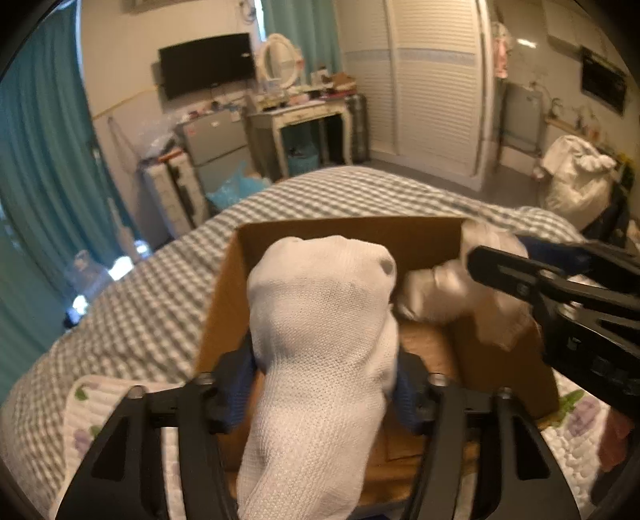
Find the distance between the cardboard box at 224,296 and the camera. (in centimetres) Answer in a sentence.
The cardboard box at 224,296 has a depth from the camera of 17 cm.
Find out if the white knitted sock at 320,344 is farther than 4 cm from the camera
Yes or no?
yes
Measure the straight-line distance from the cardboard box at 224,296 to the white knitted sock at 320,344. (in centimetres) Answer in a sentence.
The distance from the cardboard box at 224,296 to the white knitted sock at 320,344 is 11 cm.
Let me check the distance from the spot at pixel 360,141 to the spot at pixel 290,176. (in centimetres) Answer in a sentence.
From the spot at pixel 360,141 to the spot at pixel 290,176 it is 80 cm.
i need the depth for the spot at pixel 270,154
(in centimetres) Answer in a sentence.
The camera sees the spot at pixel 270,154 at a depth of 170 cm.
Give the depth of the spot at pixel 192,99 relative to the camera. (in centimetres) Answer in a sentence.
The camera's distance to the spot at pixel 192,99 comes out to 128 cm.
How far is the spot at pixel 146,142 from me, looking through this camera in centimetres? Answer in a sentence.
Looking through the camera, the spot at pixel 146,142 is about 112 cm away.
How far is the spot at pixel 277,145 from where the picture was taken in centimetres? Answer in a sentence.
The spot at pixel 277,145 is at a depth of 158 cm.
